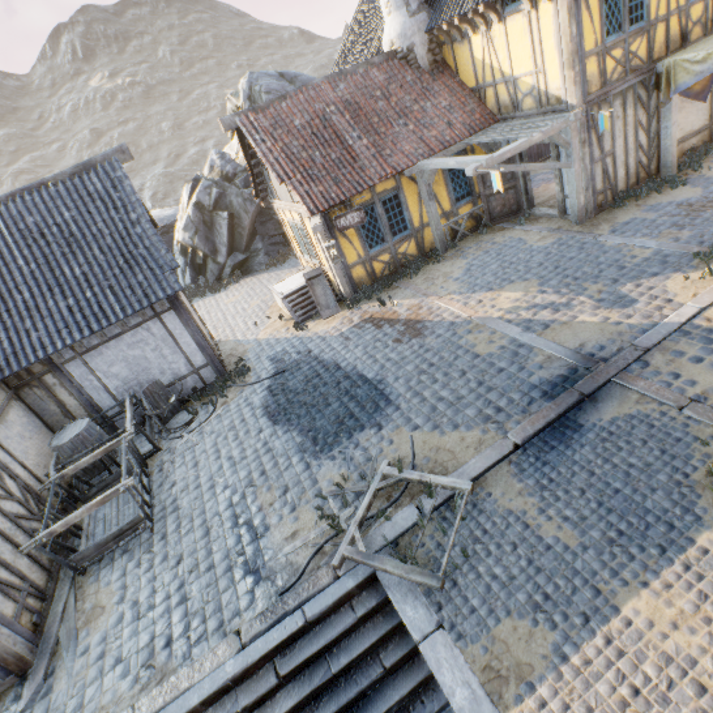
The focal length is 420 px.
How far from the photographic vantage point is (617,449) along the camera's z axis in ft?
19.3

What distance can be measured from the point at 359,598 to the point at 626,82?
13.1 meters

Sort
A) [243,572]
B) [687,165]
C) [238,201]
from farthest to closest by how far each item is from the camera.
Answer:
[238,201] > [687,165] > [243,572]

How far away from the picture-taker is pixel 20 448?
869cm

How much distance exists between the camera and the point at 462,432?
706 cm

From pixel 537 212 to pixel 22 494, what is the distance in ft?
48.4

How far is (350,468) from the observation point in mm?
7336

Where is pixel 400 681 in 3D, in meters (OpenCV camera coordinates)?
(0.53, 3.92, 5.29)

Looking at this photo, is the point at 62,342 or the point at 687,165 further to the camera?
the point at 687,165

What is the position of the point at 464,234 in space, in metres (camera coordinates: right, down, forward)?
(3.55, -4.04, 13.59)

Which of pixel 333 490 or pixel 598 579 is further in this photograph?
pixel 333 490

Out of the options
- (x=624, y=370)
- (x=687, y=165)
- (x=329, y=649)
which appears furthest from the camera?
(x=687, y=165)

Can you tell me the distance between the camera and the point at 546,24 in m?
9.48

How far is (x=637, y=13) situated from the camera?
971 centimetres

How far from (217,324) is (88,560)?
30.1 feet

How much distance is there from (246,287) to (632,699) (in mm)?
16661

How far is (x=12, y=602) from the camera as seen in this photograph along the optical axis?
6.60m

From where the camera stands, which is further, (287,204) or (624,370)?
(287,204)

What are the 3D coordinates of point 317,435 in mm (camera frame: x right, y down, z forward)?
(-760, 1538, 8329)

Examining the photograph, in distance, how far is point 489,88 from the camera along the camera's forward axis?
11.9 metres

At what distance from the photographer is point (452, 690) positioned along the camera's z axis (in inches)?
175

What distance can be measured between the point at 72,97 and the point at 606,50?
97647mm

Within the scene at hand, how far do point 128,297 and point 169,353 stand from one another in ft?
6.43
